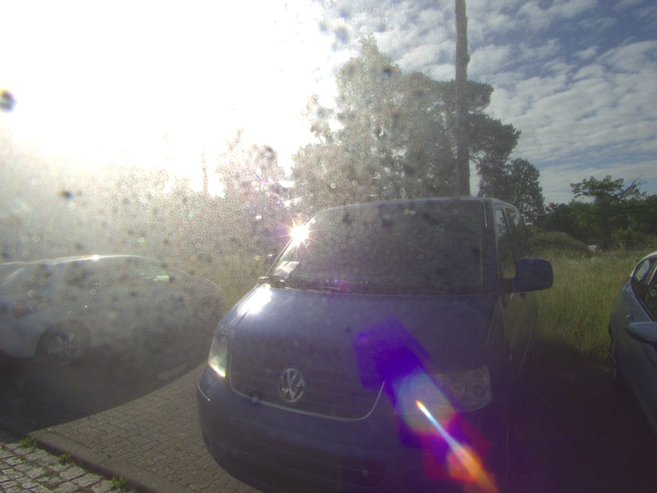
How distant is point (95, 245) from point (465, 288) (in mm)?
82106

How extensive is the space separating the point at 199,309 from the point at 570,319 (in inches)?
236

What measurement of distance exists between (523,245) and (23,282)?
6.51 meters

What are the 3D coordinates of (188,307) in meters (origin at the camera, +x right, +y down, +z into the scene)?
(-2.48, 1.03, 7.05)

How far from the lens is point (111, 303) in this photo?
229 inches

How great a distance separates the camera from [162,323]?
6.56 m

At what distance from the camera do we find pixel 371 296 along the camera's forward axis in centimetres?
241

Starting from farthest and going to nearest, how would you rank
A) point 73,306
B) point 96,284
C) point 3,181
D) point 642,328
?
point 3,181 > point 96,284 > point 73,306 > point 642,328

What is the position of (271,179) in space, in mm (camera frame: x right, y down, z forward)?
(-8838, -10021, 62625)

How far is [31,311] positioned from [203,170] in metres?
29.1

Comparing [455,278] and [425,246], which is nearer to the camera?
[455,278]

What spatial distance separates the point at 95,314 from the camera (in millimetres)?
5636

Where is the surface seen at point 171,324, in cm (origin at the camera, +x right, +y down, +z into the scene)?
(-266, 127, 672)

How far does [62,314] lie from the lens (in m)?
5.22

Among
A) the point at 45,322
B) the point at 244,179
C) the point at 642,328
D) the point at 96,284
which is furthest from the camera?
the point at 244,179

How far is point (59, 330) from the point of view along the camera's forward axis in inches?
204

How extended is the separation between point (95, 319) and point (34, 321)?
2.53 feet

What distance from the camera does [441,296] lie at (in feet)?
7.52

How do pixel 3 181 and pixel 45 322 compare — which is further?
pixel 3 181

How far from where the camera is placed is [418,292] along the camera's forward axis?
2303mm

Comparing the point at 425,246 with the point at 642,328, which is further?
the point at 425,246

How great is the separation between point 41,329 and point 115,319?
3.27ft

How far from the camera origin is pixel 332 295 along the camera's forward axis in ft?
8.26
